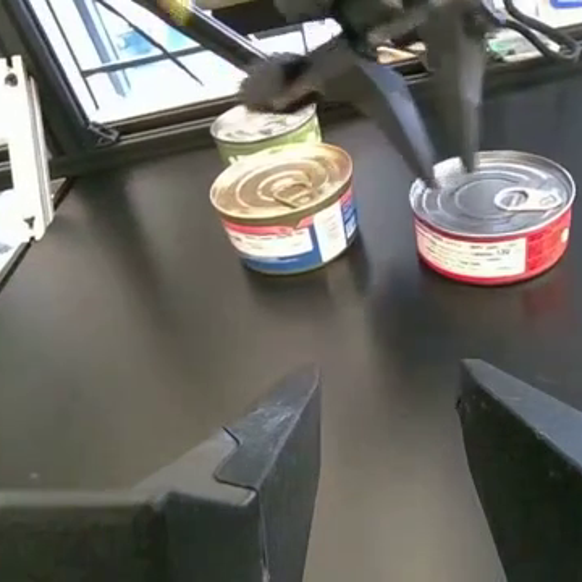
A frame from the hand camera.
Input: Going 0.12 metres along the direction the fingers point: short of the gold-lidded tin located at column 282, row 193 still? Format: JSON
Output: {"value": true}
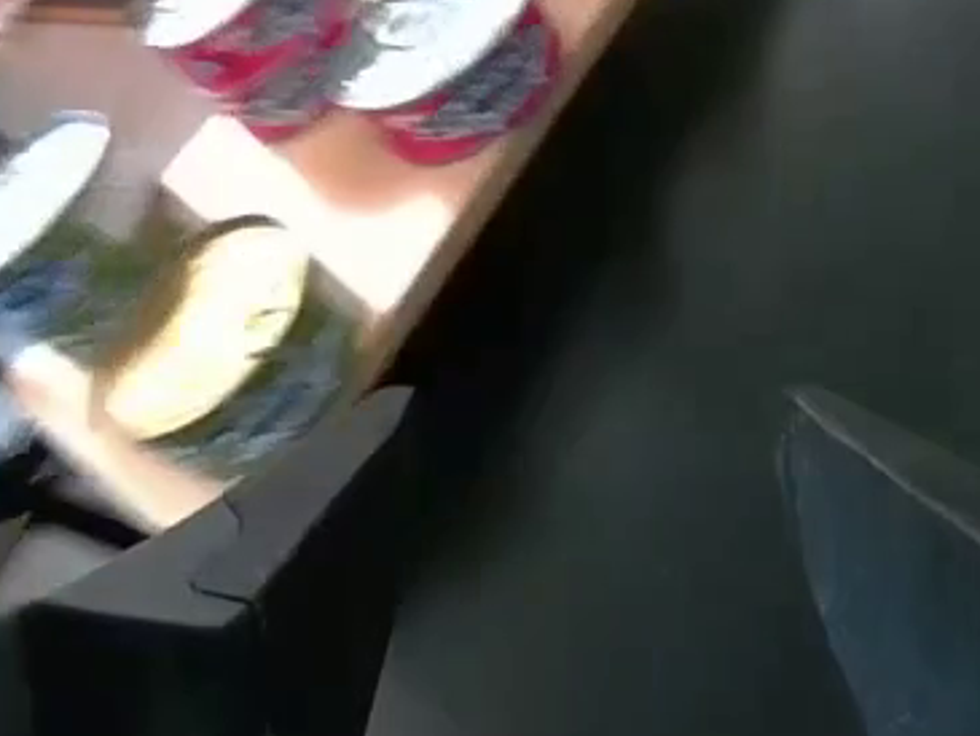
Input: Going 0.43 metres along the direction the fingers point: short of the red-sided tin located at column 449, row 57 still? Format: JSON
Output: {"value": false}
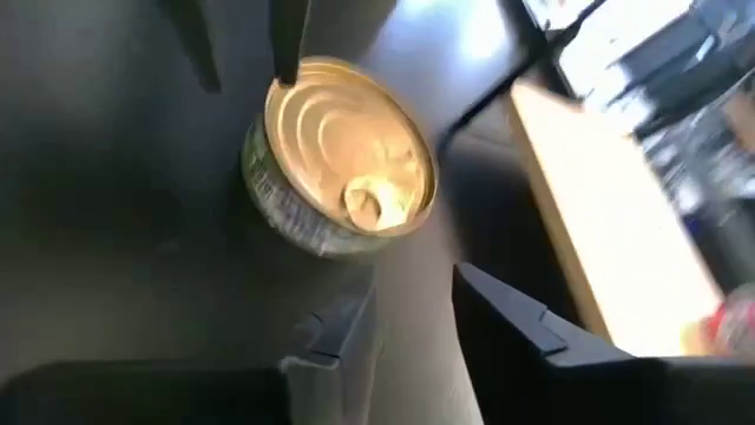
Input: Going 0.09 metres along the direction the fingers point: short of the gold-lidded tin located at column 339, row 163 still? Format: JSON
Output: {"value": false}
